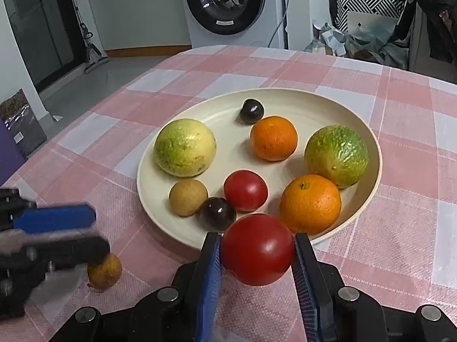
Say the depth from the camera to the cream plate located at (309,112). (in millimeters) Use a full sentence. The estimated depth of the cream plate located at (309,112) from the camera is 270 mm.
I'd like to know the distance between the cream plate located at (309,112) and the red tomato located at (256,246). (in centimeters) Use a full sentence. The actual distance between the cream plate located at (309,112) and the red tomato located at (256,246) is close to 19.5 cm.
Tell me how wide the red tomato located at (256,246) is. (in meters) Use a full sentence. The real-world width of the red tomato located at (256,246) is close to 0.030 m.
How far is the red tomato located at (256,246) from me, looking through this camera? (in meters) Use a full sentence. Measured from the camera, the red tomato located at (256,246) is 0.107 m away.
